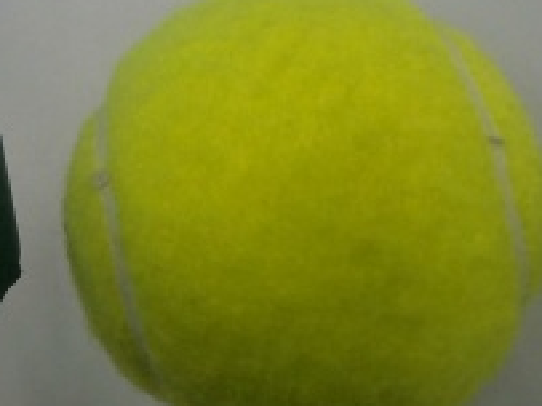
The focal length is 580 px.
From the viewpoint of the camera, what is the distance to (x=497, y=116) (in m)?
0.065

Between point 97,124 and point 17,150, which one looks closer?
point 97,124

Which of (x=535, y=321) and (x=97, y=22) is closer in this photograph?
(x=535, y=321)

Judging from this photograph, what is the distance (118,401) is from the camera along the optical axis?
0.118 m

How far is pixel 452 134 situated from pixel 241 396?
0.035 meters

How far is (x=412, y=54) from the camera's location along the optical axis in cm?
6.1

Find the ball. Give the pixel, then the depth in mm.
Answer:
(308, 220), 55 mm

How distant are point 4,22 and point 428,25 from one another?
0.423ft

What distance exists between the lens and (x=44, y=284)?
0.422ft

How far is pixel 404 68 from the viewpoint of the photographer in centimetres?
6.0

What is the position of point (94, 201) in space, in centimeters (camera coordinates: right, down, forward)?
(-2.0, 0.0, 6.6)

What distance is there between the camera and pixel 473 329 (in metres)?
0.063

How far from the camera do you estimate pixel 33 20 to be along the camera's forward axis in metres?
0.151

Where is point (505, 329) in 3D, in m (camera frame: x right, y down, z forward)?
(0.027, 0.014, 0.068)

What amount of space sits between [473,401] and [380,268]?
0.064 m

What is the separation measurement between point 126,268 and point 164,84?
0.020 meters

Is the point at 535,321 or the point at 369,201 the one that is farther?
the point at 535,321

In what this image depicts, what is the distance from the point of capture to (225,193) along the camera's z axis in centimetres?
5.6
